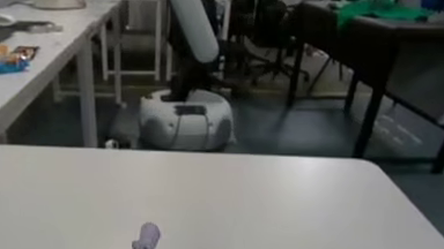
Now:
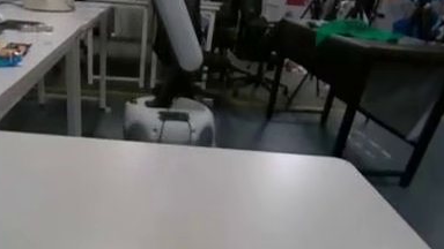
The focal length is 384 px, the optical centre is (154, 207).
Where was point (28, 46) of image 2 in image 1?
[36, 49]
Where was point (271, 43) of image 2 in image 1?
[289, 27]
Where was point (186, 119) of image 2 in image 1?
[203, 112]
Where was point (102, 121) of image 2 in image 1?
[118, 116]
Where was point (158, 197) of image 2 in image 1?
[166, 215]
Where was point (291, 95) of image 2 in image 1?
[313, 81]
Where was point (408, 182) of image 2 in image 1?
[441, 169]
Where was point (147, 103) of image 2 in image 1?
[162, 97]
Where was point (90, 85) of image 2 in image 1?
[105, 81]
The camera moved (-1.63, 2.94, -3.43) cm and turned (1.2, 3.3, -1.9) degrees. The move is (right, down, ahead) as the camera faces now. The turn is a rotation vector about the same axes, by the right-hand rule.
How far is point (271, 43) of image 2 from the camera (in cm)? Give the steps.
Match in image 1: (289, 27)
Lens distortion: small
With the camera's turn undone = (289, 27) rotated by (-1.2, -3.3, 1.9) degrees = (269, 44)
Shift in x = 269 - 271 = -2 px, too small to triangulate
Depth ~ 318.5 cm
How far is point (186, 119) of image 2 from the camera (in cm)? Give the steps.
Match in image 1: (203, 112)
Lens distortion: small
With the camera's turn undone = (203, 112) rotated by (-1.2, -3.3, 1.9) degrees = (183, 122)
Shift in x = 183 - 186 = -3 px, too small to triangulate
Depth ~ 223.7 cm
